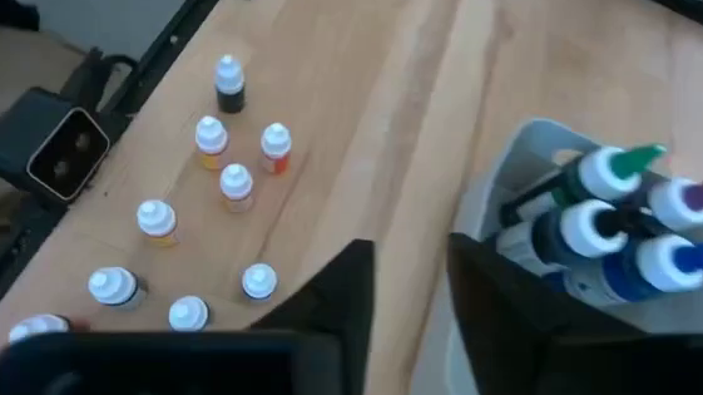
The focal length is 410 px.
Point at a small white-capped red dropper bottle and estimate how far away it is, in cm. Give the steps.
Location: (236, 177)
Endpoints: (221, 188), (252, 188)
Size in pixels = 252 - 221 = 31 px
Real size ~ 1.7 cm
Distance = focal length * real size / size in pixels = 410 * 1.7 / 31 = 22.5 cm
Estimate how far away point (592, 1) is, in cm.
43.6
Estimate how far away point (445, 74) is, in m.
0.346
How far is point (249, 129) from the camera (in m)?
0.282
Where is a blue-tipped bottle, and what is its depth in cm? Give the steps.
Location: (667, 266)
Endpoints: (637, 244), (648, 297)
Size in pixels = sqrt((648 - 637)**2 + (297 - 244)**2) = 54 px
Real size ~ 2.9 cm
Distance = focal length * real size / size in pixels = 410 * 2.9 / 54 = 22.0 cm
